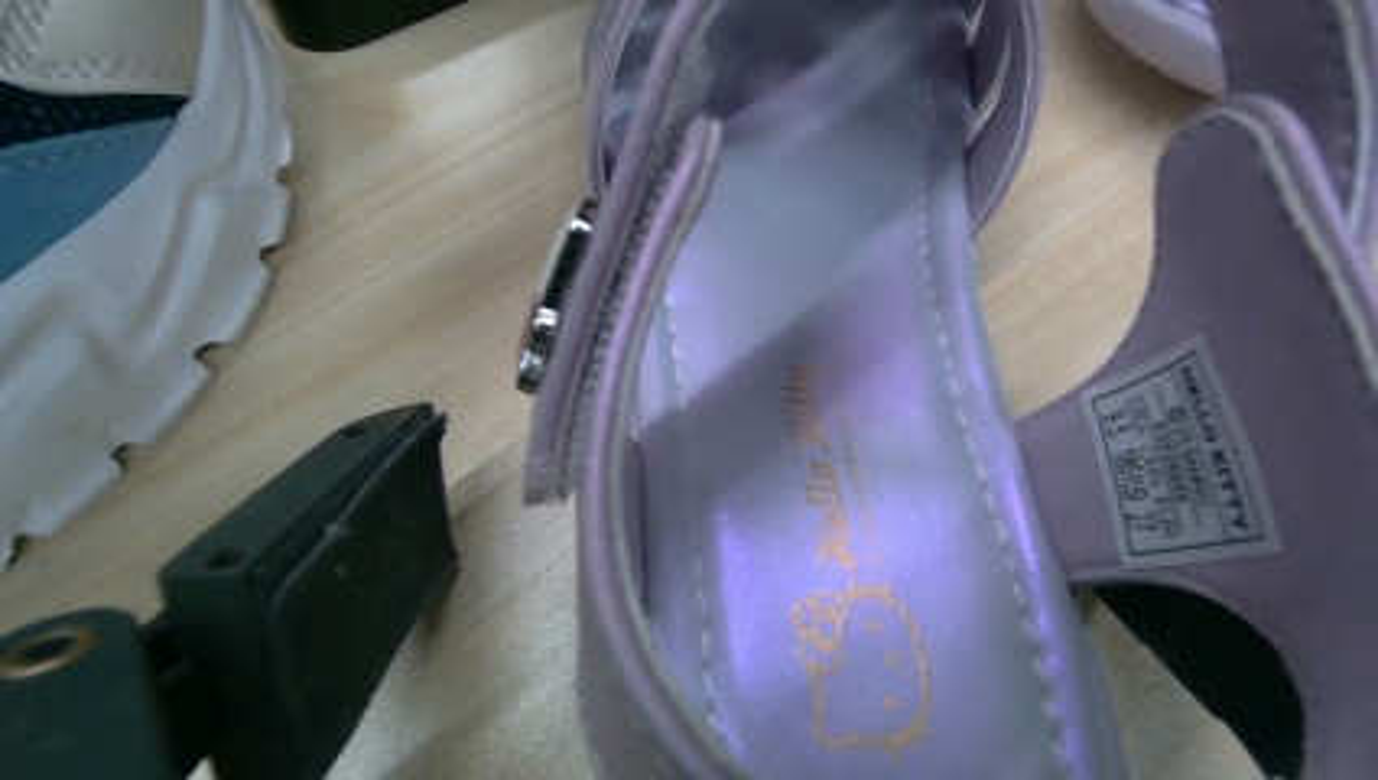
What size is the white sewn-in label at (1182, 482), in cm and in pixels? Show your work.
Real size: about 1.8 cm
Edge pixels: (1152, 360), (1202, 559)
Apparent size = sqrt((1202 - 1152)^2 + (559 - 360)^2) = 205 px
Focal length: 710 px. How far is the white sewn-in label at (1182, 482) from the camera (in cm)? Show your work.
Depth = focal length * real size / apparent size = 710 * 1.8 / 205 = 6.2 cm
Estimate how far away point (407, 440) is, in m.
0.08
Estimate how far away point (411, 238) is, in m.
0.13
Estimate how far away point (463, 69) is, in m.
0.15
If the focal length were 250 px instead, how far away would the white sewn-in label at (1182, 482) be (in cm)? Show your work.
Depth = focal length * real size / apparent size = 250 * 1.8 / 205 = 2.2 cm
